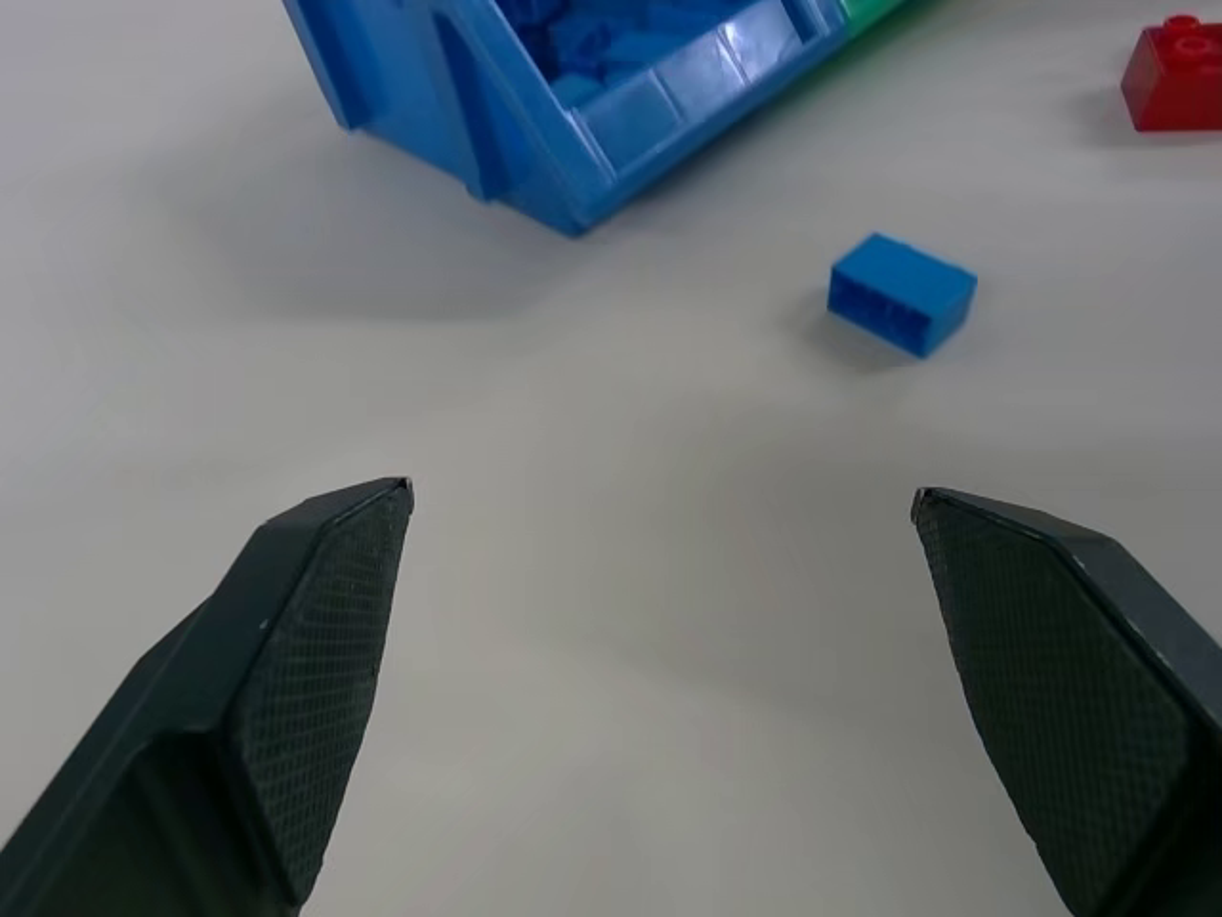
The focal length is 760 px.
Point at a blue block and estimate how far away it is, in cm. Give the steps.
Location: (909, 297)
Endpoints: (839, 262), (960, 323)
Size in pixels = √((960 − 839)² + (323 − 262)²) = 136 px
Real size ≈ 3.7 cm
Distance from the camera = focal length × real size / size in pixels = 760 × 3.7 / 136 = 20.7 cm
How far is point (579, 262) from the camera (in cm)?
26.4
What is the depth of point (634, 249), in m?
0.26
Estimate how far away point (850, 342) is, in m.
0.21
